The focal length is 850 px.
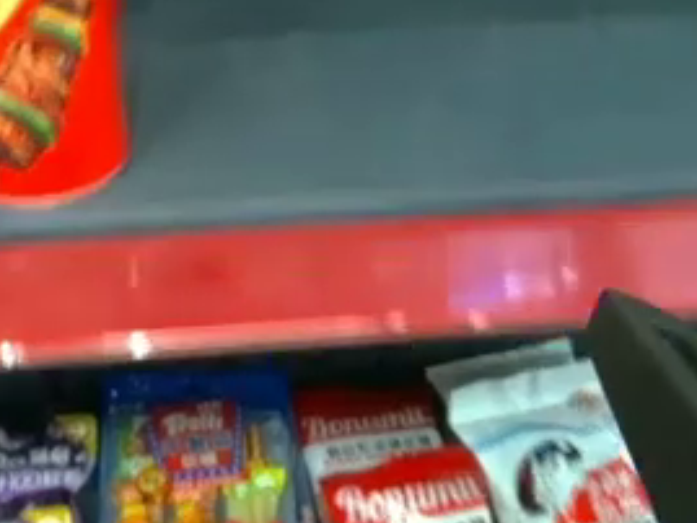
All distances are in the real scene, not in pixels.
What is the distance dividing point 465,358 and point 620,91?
0.439 meters

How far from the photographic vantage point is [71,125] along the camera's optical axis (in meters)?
0.282

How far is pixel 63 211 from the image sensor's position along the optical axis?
28.9 cm

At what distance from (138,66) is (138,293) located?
0.447 feet

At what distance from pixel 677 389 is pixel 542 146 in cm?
23.9

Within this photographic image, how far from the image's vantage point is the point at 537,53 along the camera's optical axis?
0.407 m

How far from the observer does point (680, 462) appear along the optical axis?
11.1 cm

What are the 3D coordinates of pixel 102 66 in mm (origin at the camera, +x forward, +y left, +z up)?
(282, 83, 65)

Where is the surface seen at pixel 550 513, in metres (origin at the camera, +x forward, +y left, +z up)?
(0.655, -0.148, -0.191)

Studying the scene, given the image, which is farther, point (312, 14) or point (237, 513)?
point (237, 513)

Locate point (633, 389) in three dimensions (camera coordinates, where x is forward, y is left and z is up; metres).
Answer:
(0.123, -0.038, -0.018)

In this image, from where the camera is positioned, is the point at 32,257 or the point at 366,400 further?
the point at 366,400

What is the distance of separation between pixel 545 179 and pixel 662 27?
6.02 inches

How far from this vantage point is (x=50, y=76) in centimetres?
26.9

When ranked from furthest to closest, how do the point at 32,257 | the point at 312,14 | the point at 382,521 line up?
the point at 382,521 → the point at 312,14 → the point at 32,257

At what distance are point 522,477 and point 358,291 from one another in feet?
1.378

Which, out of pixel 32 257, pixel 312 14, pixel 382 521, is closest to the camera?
pixel 32 257

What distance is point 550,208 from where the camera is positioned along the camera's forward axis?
31.4 centimetres

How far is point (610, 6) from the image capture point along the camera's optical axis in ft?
1.478

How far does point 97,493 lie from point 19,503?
0.063 meters

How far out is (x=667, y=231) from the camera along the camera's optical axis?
0.321 meters

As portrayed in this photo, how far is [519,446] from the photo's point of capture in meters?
0.688

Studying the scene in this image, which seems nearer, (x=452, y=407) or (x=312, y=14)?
(x=312, y=14)
